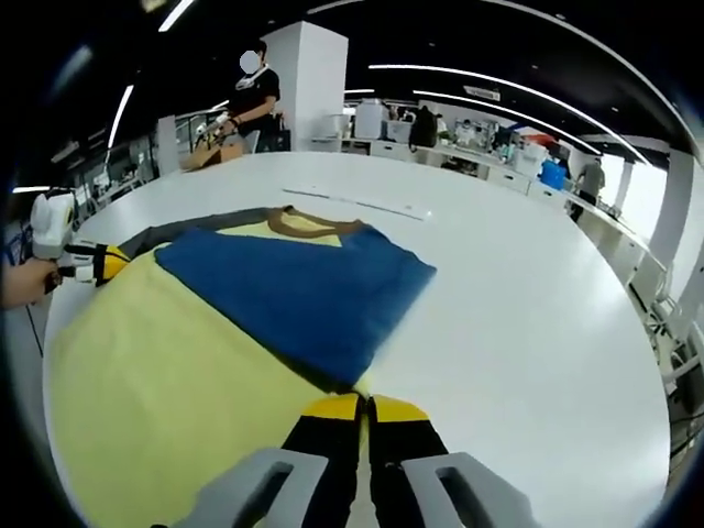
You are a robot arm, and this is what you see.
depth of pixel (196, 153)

around 89 centimeters

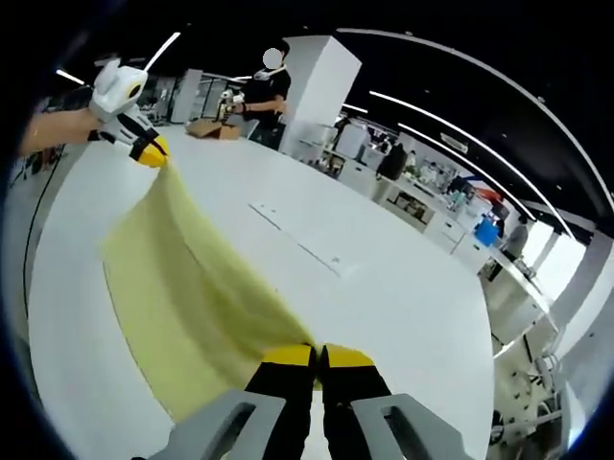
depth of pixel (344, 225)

around 57 centimeters

